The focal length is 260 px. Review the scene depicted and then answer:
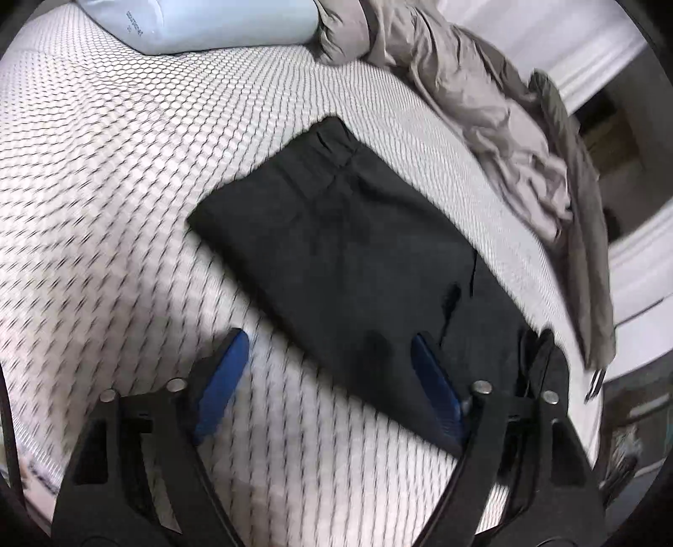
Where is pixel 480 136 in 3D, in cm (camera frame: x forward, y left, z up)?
(45.8, -34.2, 30.9)

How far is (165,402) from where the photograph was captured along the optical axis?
62 millimetres

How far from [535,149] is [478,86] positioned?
0.202m

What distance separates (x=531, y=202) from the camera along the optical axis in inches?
18.00

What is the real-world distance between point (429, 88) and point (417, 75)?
42 millimetres

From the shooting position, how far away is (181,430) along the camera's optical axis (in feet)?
0.174

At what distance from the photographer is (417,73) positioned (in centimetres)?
42.9

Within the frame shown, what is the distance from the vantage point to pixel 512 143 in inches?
16.90

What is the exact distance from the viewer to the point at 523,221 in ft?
1.582

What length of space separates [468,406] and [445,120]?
23.68 inches

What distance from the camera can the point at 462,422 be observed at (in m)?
0.063

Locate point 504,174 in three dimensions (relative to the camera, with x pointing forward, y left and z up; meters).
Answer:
(0.470, -0.402, 0.228)

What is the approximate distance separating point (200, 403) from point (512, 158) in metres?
0.666

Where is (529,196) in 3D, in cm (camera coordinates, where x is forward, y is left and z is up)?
(45.5, -46.4, 17.8)

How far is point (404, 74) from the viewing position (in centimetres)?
46.5

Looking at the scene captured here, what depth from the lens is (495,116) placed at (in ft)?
1.384
